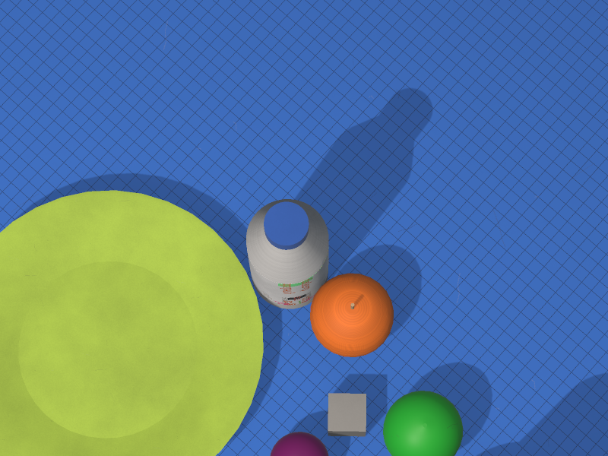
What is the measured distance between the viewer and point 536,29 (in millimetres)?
1511

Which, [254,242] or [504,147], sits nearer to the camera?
[254,242]

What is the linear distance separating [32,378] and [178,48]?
27.3 centimetres

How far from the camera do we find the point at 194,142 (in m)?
1.492

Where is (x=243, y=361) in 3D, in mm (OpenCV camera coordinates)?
(-44, 96, 1434)

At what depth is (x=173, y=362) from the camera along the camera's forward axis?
4.755 feet

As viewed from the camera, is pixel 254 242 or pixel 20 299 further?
pixel 20 299

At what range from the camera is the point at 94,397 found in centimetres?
144.4

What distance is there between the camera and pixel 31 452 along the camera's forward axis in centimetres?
142.4

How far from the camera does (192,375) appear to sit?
144.7cm

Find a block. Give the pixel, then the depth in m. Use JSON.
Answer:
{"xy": [346, 414], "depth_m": 1.416}

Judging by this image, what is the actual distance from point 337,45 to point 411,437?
1.031 ft

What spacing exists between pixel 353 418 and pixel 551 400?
148 millimetres

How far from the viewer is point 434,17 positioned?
1513mm

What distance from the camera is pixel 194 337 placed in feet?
4.769

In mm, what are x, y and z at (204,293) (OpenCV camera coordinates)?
(-73, 48, 1456)

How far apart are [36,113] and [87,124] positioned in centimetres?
4.0

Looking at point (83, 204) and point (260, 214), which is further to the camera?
point (83, 204)

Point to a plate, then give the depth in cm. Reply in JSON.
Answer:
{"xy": [122, 330], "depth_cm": 145.5}
